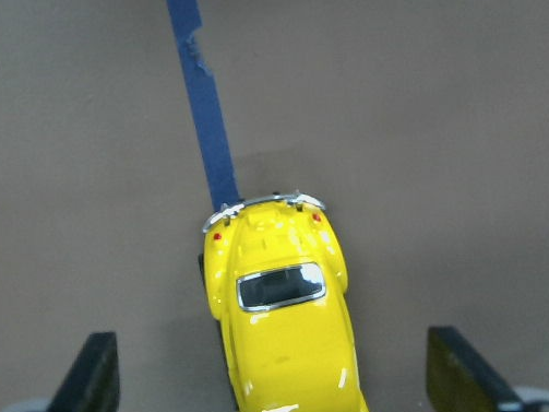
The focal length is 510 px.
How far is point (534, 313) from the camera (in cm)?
19.0
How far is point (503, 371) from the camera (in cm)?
19.3
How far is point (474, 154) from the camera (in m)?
0.181
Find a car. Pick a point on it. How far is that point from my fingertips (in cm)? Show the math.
Where the fingertips would meet: pixel (268, 340), depth: about 16.0 cm
Car: pixel (274, 263), depth: about 16.0 cm
Ahead = object depth - fingertip depth = 16.0 - 16.0 = 0.0 cm
Right of the fingertips: about 0.2 cm
Down from the fingertips: about -2.4 cm
Straight-line distance = sqrt(ahead^2 + right^2 + down^2) = sqrt(0.0^2 + 0.2^2 + (-2.4)^2) = 2.4 cm
